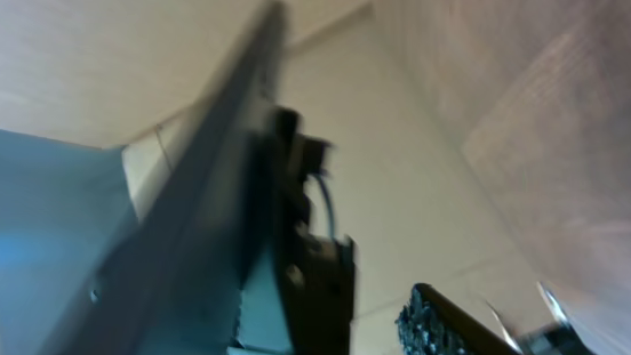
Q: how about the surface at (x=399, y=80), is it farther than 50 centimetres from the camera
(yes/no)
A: Yes
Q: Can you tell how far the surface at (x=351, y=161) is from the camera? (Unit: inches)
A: ~33.3 inches
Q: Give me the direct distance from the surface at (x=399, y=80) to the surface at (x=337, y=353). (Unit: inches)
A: ~30.5 inches
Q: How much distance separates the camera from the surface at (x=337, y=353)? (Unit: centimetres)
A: ~15.1 centimetres
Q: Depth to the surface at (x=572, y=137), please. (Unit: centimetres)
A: ~35.1 centimetres
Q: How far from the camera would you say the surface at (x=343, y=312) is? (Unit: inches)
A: ~6.4 inches
